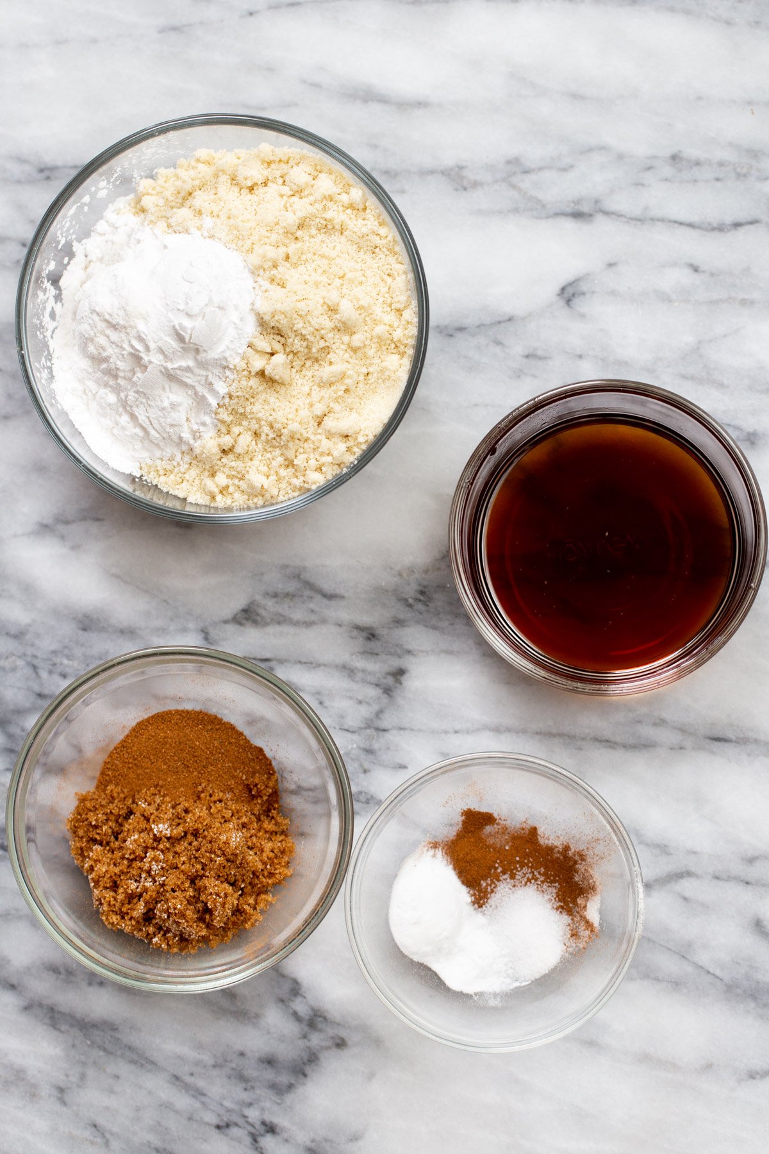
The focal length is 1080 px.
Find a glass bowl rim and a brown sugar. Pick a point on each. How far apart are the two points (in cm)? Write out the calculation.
Glass bowl rim: pixel (298, 138), depth: about 37.2 cm
Brown sugar: pixel (182, 832), depth: about 35.7 cm
Gap in the image plane: about 23.9 cm
Depth gap = 37.2 - 35.7 = 1.5 cm
Total distance = sqrt(gap in the image plane^2 + depth gap^2) = sqrt(23.9^2 + 1.5^2) = 23.9 cm
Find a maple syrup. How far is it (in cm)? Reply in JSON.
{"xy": [608, 545], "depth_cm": 37.9}
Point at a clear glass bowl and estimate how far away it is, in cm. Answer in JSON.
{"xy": [82, 223], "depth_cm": 38.3}
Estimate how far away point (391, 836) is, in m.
0.391
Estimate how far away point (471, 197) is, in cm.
40.2
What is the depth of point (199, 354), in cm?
35.4
